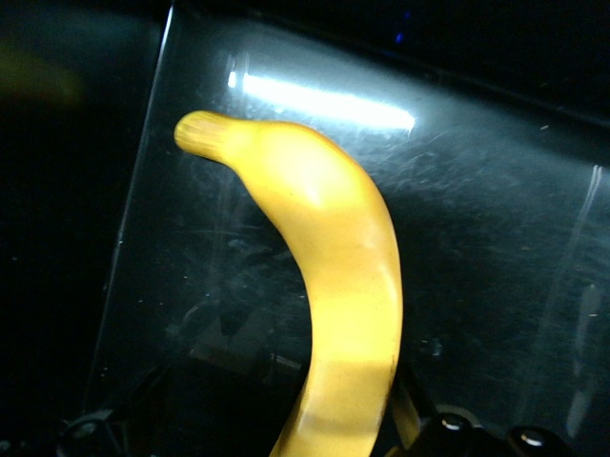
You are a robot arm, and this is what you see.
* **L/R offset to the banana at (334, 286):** 1.9 cm to the right.
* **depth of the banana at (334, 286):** 12.5 cm.
